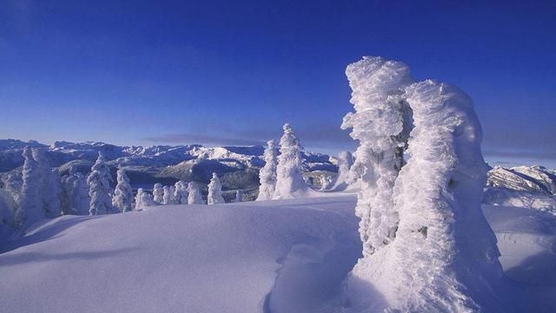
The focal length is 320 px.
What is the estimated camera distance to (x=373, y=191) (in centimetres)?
895

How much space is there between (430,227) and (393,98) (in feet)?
11.1

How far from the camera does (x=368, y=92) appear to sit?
333 inches

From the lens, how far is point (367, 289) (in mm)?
7340

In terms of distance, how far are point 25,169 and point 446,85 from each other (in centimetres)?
3478

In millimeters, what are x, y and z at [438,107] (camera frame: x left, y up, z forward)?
(-3537, 1083, 7035)

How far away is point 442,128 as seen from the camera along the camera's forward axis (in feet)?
23.0

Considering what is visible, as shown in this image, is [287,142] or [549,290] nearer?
[549,290]

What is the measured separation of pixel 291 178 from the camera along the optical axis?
127 ft

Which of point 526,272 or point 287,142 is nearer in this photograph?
point 526,272

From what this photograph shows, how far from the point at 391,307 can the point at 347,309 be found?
1.10 metres

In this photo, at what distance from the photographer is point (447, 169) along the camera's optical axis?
6785 mm

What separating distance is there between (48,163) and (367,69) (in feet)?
115

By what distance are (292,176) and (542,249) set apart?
29.3 meters

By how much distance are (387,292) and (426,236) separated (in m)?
1.44

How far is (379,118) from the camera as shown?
27.1 ft

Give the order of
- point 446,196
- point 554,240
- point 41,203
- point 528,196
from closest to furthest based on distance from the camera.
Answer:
point 446,196 → point 554,240 → point 528,196 → point 41,203

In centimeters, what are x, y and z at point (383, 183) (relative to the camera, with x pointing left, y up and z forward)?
(-282, -71, 852)

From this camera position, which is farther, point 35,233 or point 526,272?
point 35,233

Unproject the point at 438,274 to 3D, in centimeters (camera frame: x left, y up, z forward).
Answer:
(-324, -238, 644)

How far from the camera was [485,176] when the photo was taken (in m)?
7.14

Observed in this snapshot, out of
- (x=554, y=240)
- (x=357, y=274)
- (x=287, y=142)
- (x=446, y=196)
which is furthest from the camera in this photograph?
(x=287, y=142)

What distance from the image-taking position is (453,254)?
6551mm
